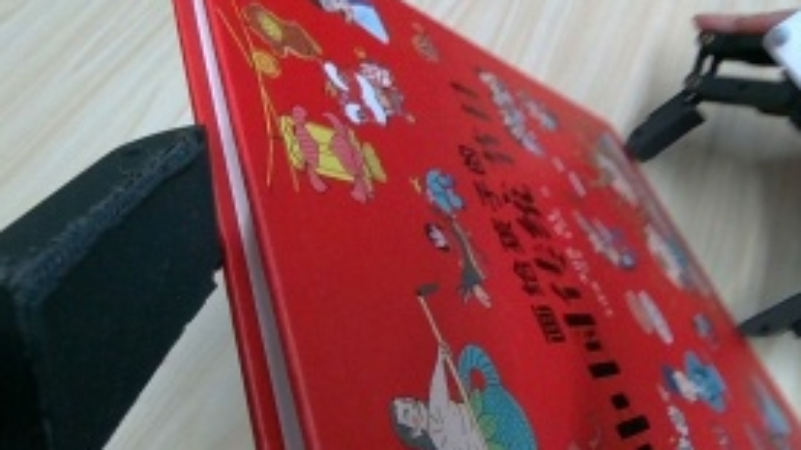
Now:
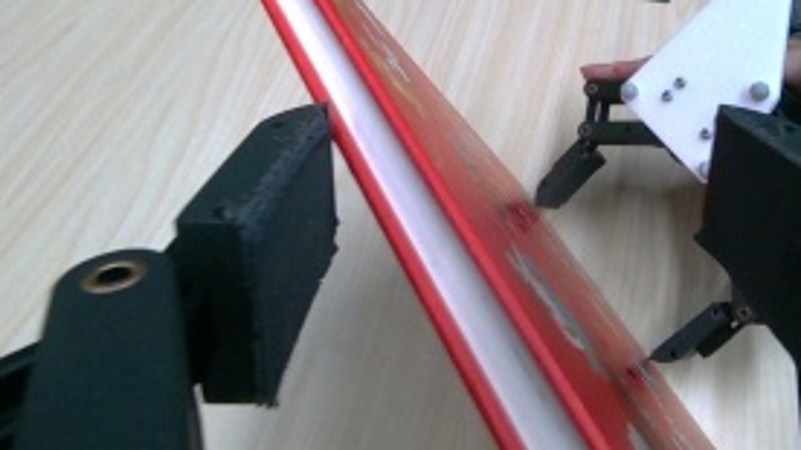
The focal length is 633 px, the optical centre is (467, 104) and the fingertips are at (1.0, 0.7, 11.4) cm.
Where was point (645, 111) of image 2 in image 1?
[795, 60]
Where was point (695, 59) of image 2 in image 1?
out of view
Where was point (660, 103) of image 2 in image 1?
out of view
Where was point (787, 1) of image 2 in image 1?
out of view
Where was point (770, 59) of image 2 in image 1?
out of view
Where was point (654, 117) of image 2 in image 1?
out of view
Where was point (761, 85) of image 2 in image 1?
out of view
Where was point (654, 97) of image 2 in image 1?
out of view
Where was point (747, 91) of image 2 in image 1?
out of view
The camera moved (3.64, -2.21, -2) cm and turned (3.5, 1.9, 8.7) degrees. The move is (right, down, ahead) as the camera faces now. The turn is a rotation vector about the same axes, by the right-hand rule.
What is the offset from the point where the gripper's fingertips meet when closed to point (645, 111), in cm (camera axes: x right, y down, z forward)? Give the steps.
In image 1: (795, 60)
Lens distortion: small
Without the rotation = (795, 60) rotated by (-3.5, -1.9, -8.7) degrees = (760, 53)
Disparity in x = 760 - 645 = 115 px
Pixels from centre = 760 - 467 = 293 px
Depth = (focal length · move right - pixels from centre · move ahead) / disparity = (633 · 3.64 - 293 · (-2)) / 115 = (2304.12 - (-586)) / 115 = 2890.12 / 115 = 25.1 cm
Right of the camera = (x - centre x) · depth / focal length = (645 - 467) · 25.1 / 633 = 7.1 cm
Down from the camera = (y - centre y) · depth / focal length = (111 - 104) · 25.1 / 633 = 0.3 cm
From the fingertips = (right, down, depth) - fingertips = (7.1, 0.3, 25.1) - (1.0, 0.7, 11.4) = (6.1, -0.4, 13.7) cm
Is that point where the fingertips would close? no
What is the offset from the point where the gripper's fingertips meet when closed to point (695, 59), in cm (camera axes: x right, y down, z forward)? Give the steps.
In image 1: out of view, so can't triangulate
Depth by eye ≈ 24.3 cm
Right of the camera = (x - centre x) · depth / focal length = (695 - 467) · 24.3 / 633 = 8.8 cm
Down from the camera = (y - centre y) · depth / focal length = (59 - 104) · 24.3 / 633 = -1.7 cm
From the fingertips = (right, down, depth) - fingertips = (8.8, -1.7, 24.3) - (1.0, 0.7, 11.4) = (7.8, -2.4, 12.9) cm
Is that point where the fingertips would close? no
